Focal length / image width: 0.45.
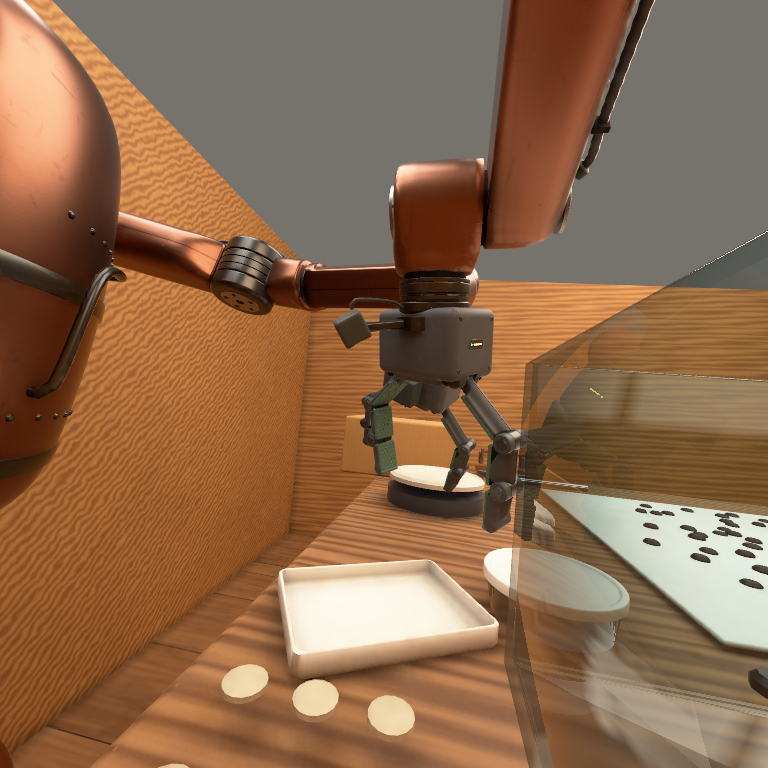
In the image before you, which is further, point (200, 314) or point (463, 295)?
point (200, 314)

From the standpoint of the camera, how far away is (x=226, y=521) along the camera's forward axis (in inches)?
69.04

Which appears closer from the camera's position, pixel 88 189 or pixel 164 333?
pixel 88 189

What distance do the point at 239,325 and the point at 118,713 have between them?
4.551 ft

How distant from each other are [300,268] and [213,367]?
1.158 metres

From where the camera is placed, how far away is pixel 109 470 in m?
1.108

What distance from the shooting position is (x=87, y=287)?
390 millimetres

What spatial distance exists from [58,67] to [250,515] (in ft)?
6.452

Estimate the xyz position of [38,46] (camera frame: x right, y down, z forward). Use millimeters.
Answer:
(-295, -288, 315)

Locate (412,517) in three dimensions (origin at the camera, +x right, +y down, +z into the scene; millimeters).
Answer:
(46, 217, 598)

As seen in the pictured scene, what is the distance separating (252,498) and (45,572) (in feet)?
3.462

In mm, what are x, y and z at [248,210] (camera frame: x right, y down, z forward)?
(-632, -810, 1720)

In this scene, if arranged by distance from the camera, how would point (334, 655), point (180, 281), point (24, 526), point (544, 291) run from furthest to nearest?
point (544, 291) > point (24, 526) > point (180, 281) > point (334, 655)

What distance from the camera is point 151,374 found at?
1.235 metres

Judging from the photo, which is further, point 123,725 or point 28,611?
point 123,725

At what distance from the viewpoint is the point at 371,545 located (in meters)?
0.466

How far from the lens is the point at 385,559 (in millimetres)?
428

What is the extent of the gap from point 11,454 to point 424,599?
40.5 centimetres

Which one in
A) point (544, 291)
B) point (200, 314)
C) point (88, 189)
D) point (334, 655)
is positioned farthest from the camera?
point (544, 291)

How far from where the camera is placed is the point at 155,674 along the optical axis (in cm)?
119.1

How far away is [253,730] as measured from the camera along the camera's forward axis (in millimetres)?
197

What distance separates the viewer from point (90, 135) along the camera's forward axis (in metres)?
0.366

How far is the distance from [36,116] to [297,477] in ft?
7.863
